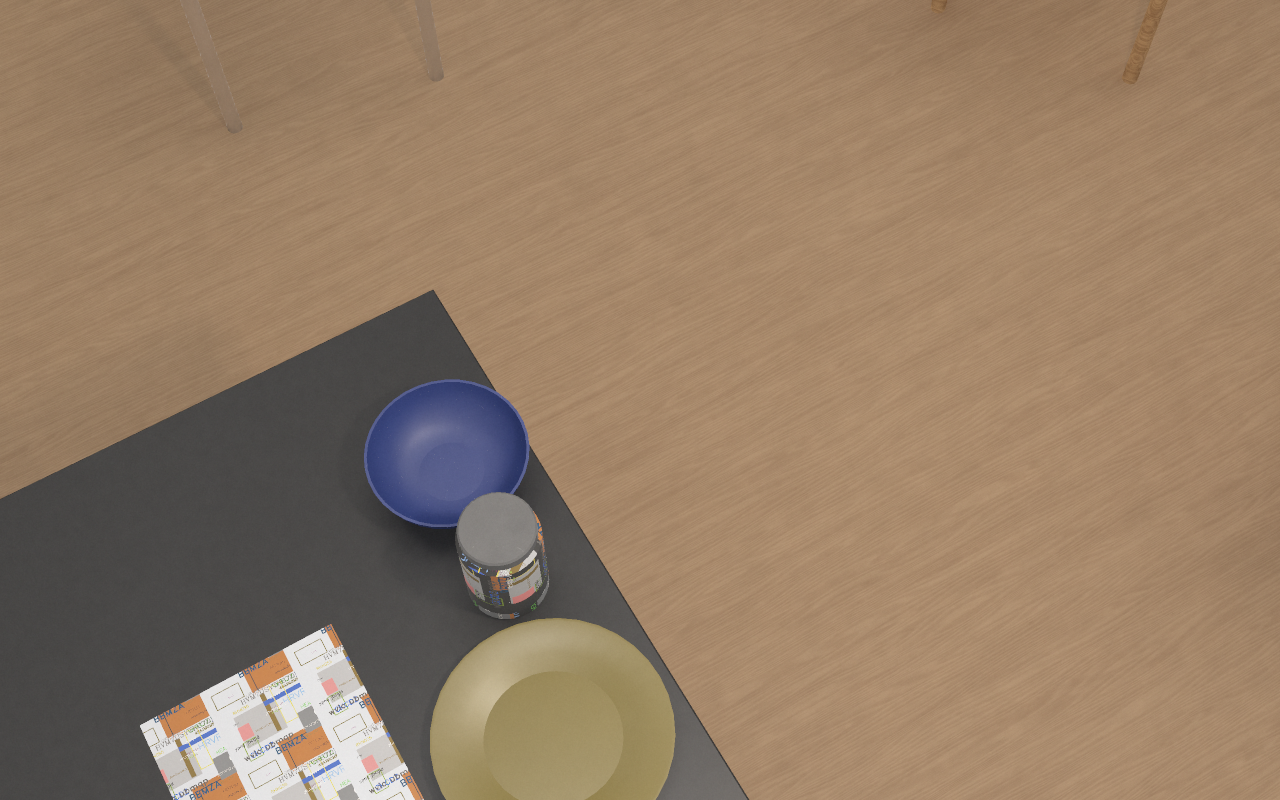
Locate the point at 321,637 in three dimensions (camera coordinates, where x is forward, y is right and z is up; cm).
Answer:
(170.5, -32.4, -24.2)

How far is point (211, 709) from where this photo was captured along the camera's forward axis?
5.481 ft

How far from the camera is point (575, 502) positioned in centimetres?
269.2

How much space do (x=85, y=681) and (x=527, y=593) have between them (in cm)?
45.6

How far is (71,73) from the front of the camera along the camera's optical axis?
3.128m

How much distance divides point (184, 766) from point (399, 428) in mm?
408

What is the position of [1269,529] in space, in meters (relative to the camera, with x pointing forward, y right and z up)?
(2.653, 0.997, -0.205)

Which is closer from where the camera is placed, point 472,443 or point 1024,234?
point 472,443

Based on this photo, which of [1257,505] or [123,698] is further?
[1257,505]

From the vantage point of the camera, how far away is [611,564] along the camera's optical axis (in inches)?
103.93

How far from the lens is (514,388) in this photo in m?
2.794

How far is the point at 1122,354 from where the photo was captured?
2.809 m

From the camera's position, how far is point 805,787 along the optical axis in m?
2.466

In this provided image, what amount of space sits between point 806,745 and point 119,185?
1.569m

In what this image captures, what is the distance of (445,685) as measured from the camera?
1.660 metres

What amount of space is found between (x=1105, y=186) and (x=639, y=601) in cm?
113.9

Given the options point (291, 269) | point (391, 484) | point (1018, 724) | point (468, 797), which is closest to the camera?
point (468, 797)
